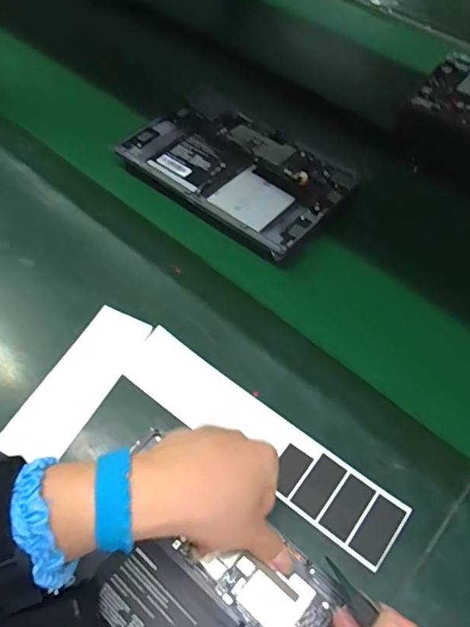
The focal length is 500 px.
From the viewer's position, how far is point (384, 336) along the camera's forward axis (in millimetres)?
623

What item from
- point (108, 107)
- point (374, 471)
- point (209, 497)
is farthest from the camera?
point (108, 107)

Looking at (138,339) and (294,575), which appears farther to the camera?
(138,339)

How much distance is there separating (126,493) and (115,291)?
0.900 ft

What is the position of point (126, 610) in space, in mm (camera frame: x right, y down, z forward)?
(-73, 200, 327)

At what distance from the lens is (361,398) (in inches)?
17.60

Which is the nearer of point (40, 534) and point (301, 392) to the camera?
point (40, 534)

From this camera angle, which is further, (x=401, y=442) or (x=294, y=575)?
(x=401, y=442)

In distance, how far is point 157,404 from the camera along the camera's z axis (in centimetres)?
44.7

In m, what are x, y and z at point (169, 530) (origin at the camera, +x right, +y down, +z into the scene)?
(-0.037, 0.122, 0.275)

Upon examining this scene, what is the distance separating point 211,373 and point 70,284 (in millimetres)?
175

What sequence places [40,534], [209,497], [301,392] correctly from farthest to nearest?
1. [301,392]
2. [209,497]
3. [40,534]

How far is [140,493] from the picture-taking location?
26.9 cm

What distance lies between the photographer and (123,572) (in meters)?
0.34

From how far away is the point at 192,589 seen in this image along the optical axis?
336 mm

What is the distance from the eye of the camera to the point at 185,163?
1.963 feet

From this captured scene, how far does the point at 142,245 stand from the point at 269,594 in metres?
0.36

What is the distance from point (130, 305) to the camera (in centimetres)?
49.7

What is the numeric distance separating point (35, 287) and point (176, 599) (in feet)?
1.07

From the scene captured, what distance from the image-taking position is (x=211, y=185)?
578 mm

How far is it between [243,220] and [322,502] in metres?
0.30

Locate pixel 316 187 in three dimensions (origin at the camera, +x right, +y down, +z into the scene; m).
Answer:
(0.094, -0.145, 0.584)

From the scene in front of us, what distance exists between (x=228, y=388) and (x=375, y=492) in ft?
0.50
